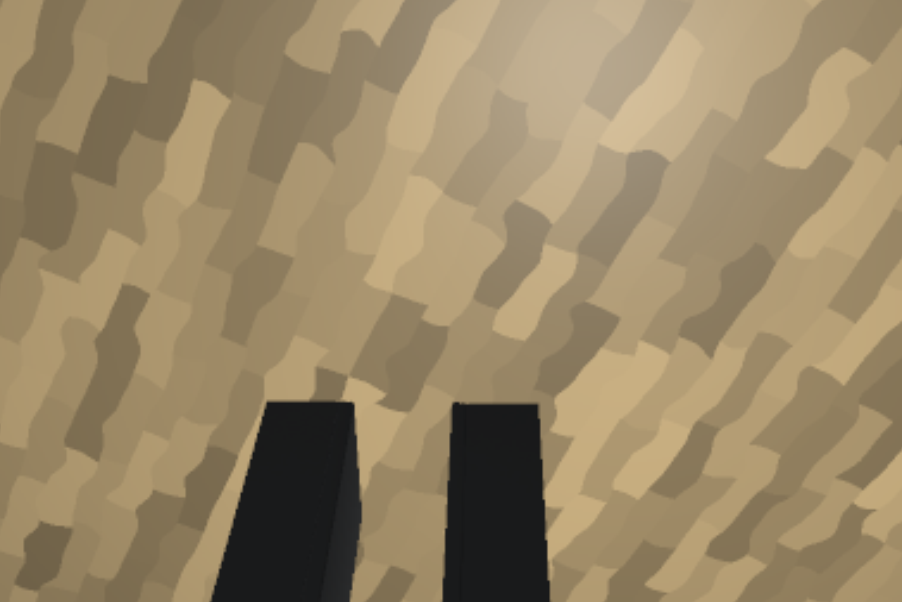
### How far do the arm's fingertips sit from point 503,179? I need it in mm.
359 millimetres

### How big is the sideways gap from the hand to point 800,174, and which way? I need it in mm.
right 158 millimetres

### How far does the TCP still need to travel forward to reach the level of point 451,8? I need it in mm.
333 millimetres

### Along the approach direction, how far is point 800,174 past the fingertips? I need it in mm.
327 millimetres

